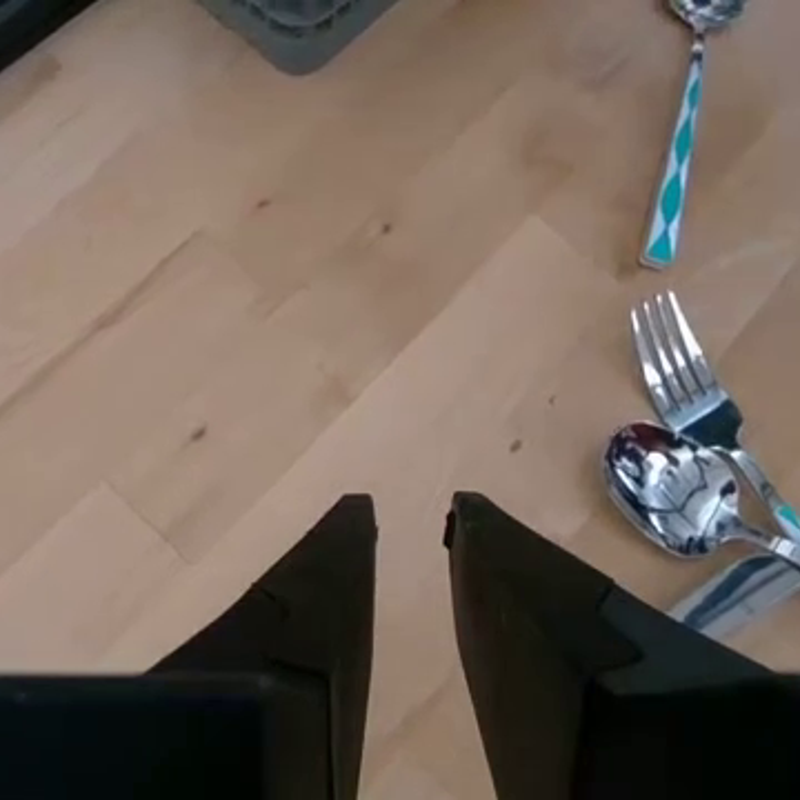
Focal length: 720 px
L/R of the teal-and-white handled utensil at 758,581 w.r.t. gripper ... right
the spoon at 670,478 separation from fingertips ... 17.0 centimetres
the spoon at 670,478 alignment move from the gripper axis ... 9.9 centimetres right / 5.2 centimetres down
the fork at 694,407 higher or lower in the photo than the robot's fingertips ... higher
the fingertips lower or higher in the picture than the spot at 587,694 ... higher
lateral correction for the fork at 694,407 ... right
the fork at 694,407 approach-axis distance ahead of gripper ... 15.9 centimetres
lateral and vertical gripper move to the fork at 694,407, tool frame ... 11.9 centimetres right / 3.7 centimetres down
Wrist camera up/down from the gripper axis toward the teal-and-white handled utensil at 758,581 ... down
